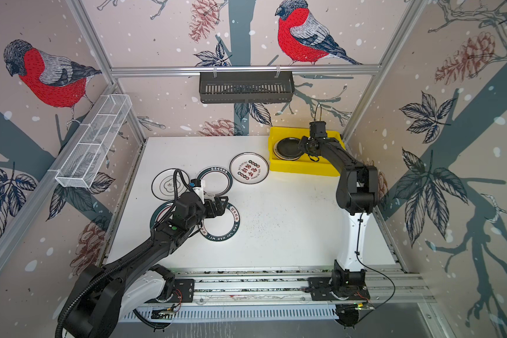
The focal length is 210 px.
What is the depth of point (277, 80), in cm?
96.4
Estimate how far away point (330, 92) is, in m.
1.077
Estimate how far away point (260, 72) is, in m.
0.968
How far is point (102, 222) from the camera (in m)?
0.915
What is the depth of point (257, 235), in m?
0.875
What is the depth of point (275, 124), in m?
1.252
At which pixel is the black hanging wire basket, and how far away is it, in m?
(248, 87), 1.093 m
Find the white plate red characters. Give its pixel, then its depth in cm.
(247, 168), 110.4 cm
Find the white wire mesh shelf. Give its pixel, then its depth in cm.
(79, 166), 72.0 cm
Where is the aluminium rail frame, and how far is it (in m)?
(257, 287), 0.758 m
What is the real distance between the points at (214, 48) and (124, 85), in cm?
47.3
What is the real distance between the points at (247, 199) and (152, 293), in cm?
52.3
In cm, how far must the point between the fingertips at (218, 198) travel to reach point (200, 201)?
9.3
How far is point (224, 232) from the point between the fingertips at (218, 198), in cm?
14.9
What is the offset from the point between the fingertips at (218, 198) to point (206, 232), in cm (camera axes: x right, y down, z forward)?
-5.0, 14.3, 2.7
